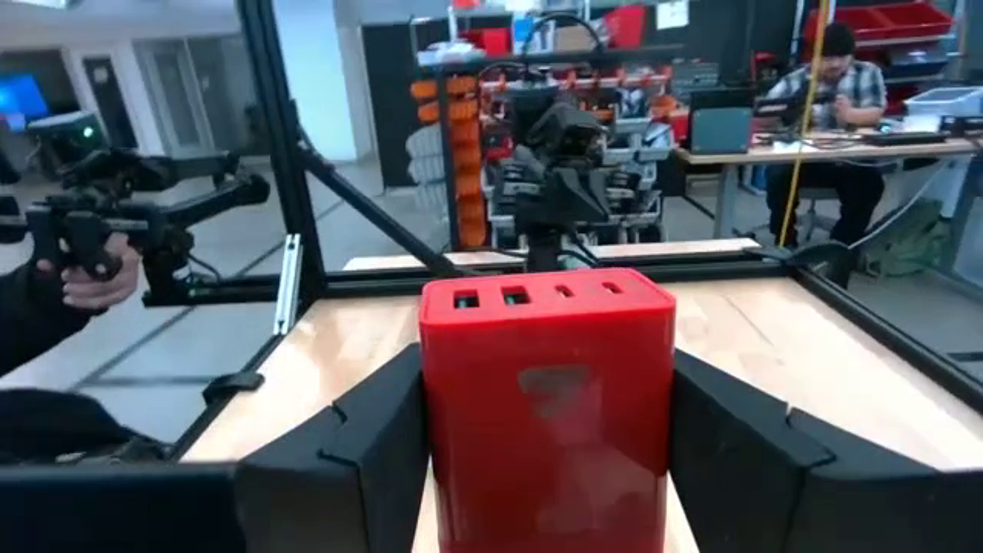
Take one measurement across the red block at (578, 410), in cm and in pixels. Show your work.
Physical size: about 4.4 cm
Opposite edges: (427, 410), (668, 410)
Size in the image = 668 - 427 = 241 px
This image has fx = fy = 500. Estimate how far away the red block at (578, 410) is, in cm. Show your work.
Depth = focal length * physical size / size in the image = 500 * 4.4 / 241 = 9.1 cm
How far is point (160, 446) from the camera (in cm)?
46.8
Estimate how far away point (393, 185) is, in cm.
374.8
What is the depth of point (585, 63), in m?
2.088
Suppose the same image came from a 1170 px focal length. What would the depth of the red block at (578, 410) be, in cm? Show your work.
Depth = focal length * physical size / size in the image = 1170 * 4.4 / 241 = 21.4 cm
